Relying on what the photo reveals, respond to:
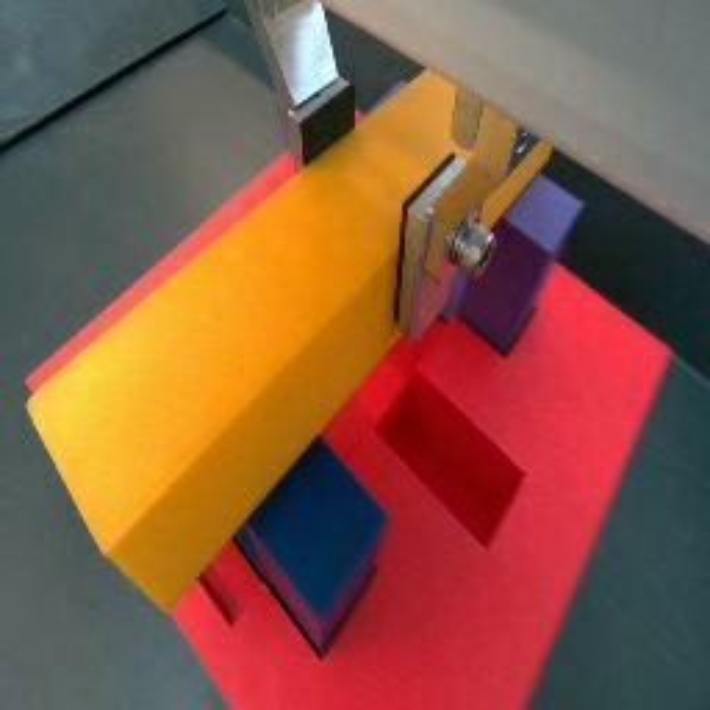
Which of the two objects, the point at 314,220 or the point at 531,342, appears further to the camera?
the point at 531,342

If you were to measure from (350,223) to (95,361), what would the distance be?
0.068 m

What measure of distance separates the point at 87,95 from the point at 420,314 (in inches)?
15.81

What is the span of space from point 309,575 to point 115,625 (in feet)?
0.484

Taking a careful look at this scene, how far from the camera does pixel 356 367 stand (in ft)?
0.418

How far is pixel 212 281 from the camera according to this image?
109 millimetres

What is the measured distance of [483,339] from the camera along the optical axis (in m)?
0.222

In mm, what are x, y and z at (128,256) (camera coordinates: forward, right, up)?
(307, -155, 53)

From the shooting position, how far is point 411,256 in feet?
0.368

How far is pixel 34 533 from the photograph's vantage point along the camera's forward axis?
0.744 ft

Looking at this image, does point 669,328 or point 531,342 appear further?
point 669,328

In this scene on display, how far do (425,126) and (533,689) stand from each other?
200mm

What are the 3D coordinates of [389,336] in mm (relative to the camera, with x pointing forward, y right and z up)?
(136, 13, 4)

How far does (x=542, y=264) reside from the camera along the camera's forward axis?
0.179 meters

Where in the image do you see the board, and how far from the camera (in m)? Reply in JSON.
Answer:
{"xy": [569, 445], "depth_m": 0.199}

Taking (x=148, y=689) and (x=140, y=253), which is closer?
(x=148, y=689)

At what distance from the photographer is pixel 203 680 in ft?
0.665

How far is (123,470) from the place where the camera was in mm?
86
